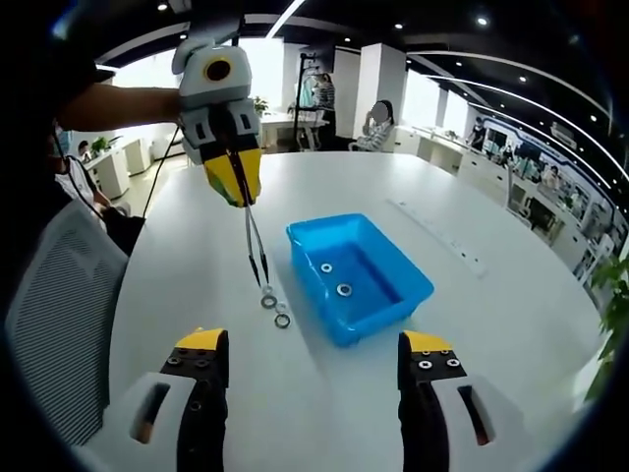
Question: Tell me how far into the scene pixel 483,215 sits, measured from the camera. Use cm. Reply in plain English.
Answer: Seen from the camera, pixel 483,215 lies at a depth of 49.6 cm.

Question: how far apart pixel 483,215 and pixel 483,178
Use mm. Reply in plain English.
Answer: The actual distance between pixel 483,215 and pixel 483,178 is close to 1919 mm.

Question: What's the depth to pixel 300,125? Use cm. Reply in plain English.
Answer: The distance from the camera to pixel 300,125 is 198.4 cm.

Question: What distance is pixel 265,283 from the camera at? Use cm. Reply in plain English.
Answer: The camera sees pixel 265,283 at a depth of 25.6 cm.

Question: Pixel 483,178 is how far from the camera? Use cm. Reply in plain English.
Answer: The z-distance from the camera to pixel 483,178 is 170.3 cm.

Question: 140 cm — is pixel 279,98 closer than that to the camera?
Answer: No

